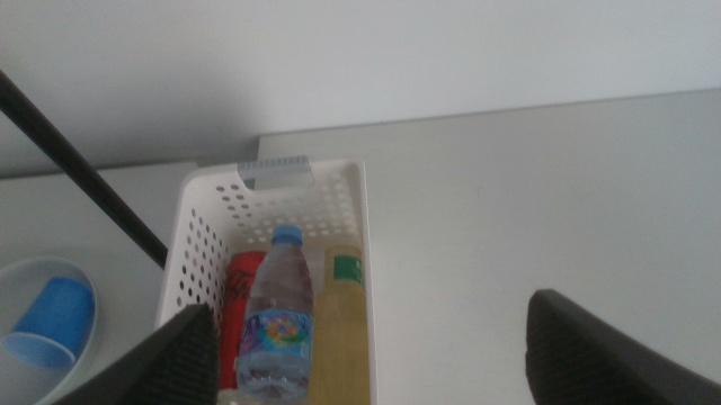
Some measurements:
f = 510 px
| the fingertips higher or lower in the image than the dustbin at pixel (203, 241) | Lower |
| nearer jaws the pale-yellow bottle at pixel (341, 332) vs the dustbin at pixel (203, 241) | The pale-yellow bottle |
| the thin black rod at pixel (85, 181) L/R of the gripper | Left |
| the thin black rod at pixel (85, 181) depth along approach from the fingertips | 27.9 cm |
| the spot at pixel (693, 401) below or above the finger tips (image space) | Below |
